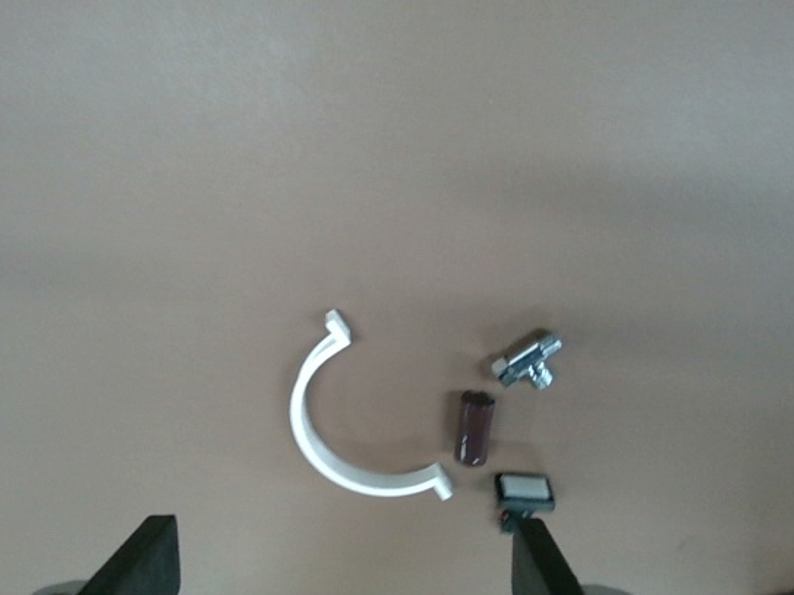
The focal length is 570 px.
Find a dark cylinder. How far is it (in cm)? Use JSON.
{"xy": [475, 415], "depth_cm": 48.0}
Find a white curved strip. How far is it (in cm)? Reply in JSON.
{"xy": [342, 474], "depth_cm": 51.5}
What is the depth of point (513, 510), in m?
0.517
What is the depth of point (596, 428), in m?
0.509
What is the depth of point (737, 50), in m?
0.397
